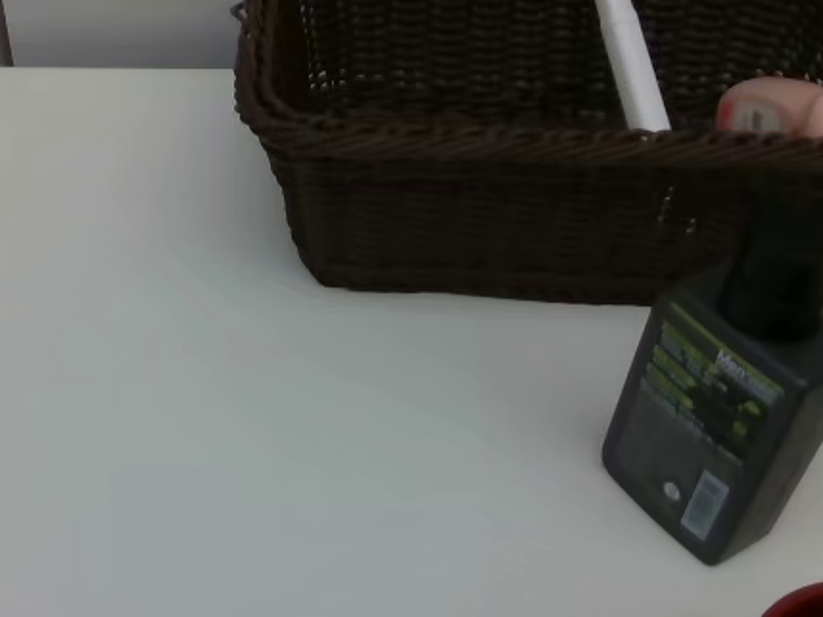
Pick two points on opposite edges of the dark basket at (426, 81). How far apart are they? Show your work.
Actual span: about 19.7 cm
Edges: (261, 139), (791, 139)
Apparent span = 791 - 261 = 530 px
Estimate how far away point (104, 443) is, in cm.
47.5
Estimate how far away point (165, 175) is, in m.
0.589
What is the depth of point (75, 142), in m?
0.605
